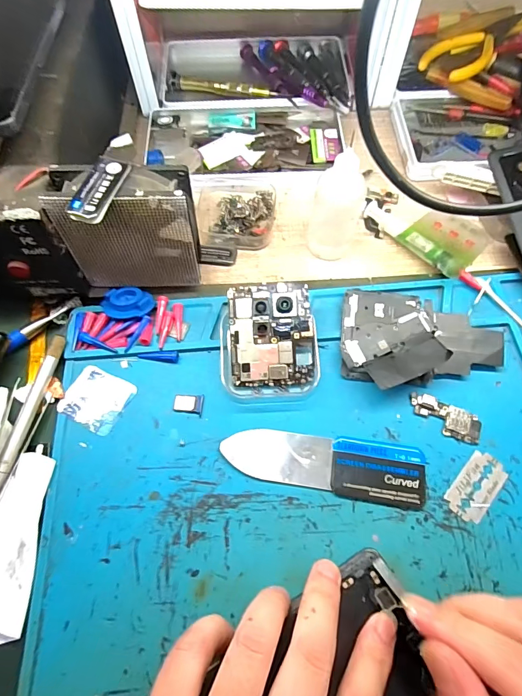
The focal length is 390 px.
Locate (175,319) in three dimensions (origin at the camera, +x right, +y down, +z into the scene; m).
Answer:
(-0.060, -0.020, 0.271)

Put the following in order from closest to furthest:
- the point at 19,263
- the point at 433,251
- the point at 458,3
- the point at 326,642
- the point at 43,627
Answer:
the point at 326,642, the point at 43,627, the point at 19,263, the point at 433,251, the point at 458,3

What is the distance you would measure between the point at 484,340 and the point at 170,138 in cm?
31.6

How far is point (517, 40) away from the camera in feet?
1.243

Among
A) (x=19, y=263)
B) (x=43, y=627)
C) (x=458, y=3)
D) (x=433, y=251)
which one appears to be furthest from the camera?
(x=458, y=3)

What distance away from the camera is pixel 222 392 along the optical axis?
25.1 cm

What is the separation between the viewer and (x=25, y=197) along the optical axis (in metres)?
0.213

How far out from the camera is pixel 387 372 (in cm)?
24.3

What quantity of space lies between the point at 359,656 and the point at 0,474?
21.6 centimetres

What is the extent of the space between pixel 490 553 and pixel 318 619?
111 mm

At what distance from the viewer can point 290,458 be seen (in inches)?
9.21

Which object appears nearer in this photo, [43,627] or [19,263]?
[43,627]

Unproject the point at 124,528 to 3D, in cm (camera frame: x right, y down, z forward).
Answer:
(-7.8, 10.3, 21.7)

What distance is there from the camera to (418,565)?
211 millimetres

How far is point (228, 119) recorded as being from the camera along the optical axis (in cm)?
36.6

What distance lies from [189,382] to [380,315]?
138 mm

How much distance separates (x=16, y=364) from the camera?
0.842 ft

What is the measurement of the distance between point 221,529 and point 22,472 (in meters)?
0.123

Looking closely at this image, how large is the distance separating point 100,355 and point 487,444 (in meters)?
0.256

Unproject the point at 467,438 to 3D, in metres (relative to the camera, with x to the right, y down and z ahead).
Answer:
(0.127, 0.056, 0.239)

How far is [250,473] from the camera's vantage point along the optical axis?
22.9cm

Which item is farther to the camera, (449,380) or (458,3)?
(458,3)

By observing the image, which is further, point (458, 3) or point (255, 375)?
point (458, 3)
